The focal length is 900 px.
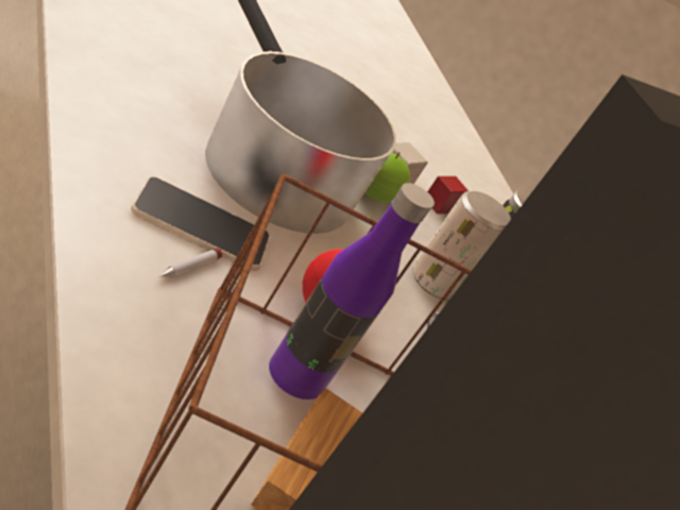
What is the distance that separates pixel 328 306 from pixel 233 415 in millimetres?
127

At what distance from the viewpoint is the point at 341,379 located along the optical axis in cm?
88.3

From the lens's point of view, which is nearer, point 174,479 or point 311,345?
point 174,479

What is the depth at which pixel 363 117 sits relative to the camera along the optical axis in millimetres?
1121

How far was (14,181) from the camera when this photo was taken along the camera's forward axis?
6.165ft

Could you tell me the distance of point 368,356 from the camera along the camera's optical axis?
929mm

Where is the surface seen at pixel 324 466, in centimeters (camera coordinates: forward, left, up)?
(31.8, 0.5, -7.5)

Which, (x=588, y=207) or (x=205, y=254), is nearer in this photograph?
(x=588, y=207)

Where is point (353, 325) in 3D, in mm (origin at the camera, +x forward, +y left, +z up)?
(780, -12, -61)

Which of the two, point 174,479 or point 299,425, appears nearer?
point 174,479

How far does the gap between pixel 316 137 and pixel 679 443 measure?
0.88 m

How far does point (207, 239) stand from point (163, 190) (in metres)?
0.08

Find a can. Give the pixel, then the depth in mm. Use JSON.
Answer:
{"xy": [460, 241], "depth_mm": 1020}

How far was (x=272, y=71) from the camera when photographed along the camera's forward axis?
1098 mm

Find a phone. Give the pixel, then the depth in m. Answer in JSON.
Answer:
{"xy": [196, 219], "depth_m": 0.948}

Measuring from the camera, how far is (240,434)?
0.56 metres

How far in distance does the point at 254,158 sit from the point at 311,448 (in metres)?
0.36

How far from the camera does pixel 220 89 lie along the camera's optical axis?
1193 millimetres

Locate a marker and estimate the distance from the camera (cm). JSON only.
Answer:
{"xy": [192, 264], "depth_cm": 88.9}

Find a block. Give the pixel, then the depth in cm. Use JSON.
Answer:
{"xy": [445, 192], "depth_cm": 120.4}

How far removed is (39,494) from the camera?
54.40 inches
